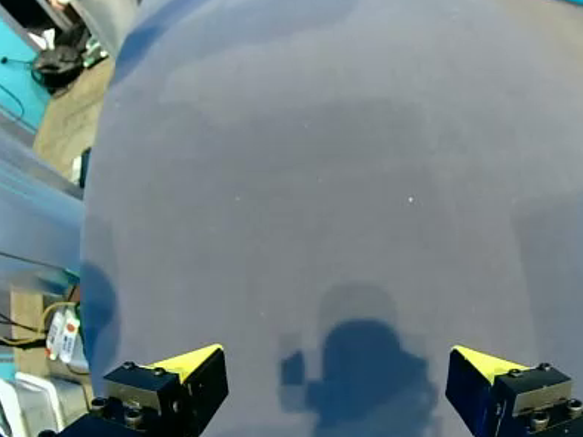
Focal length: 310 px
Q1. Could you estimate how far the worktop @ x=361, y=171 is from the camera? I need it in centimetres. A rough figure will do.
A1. 29

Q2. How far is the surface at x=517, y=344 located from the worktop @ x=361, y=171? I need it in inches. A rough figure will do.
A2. 9

